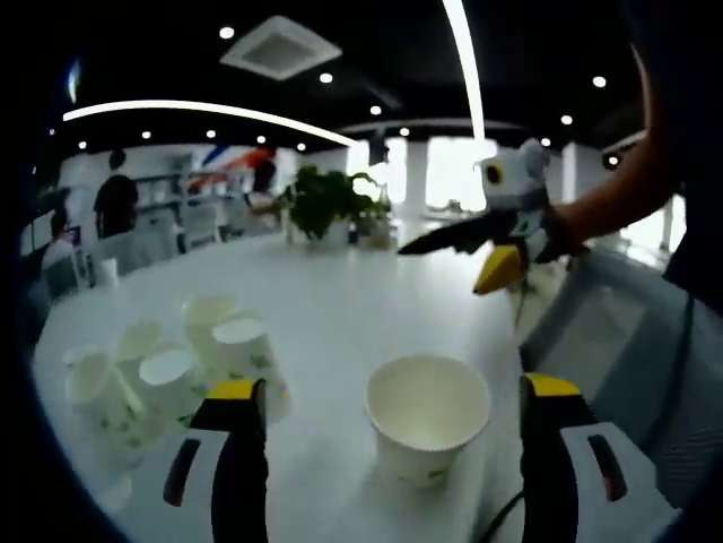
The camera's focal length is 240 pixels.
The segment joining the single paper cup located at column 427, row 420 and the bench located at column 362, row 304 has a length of 12.6 inches.
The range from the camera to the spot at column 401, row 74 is 97.4 inches.
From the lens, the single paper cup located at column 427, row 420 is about 4.0 inches away.
